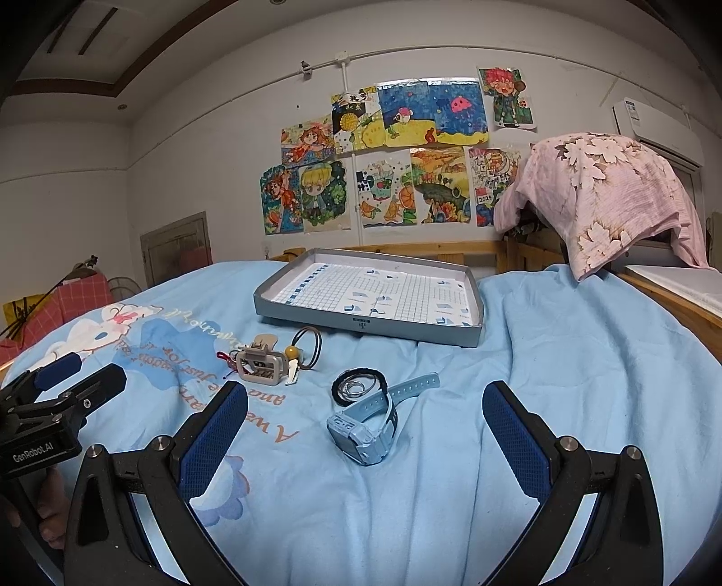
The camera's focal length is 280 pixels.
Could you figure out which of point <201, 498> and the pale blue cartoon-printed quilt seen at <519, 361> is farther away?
The pale blue cartoon-printed quilt seen at <519, 361>
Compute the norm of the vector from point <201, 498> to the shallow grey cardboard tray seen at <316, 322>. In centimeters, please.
28.5 cm
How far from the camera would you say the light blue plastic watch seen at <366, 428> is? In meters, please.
0.188 m
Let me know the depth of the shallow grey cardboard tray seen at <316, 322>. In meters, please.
0.387 m
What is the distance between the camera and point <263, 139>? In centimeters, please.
126.5 cm
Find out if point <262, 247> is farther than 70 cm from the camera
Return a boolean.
True
